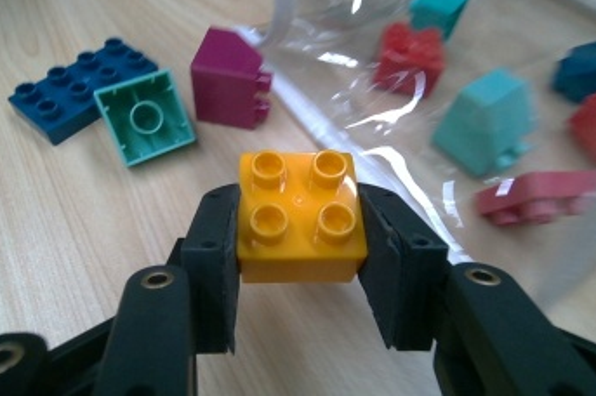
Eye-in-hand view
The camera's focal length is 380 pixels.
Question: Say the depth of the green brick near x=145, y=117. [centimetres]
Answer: Its depth is about 15.9 cm.

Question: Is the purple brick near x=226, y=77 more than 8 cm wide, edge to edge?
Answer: No.

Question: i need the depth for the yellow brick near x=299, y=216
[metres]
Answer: Estimated at 0.094 m.

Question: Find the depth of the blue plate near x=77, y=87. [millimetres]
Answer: Maybe 173 mm.

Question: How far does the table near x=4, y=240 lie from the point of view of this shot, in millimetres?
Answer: Its depth is about 141 mm.

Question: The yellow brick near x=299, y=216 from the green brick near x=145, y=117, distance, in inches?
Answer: Best guess: 3.8 in.

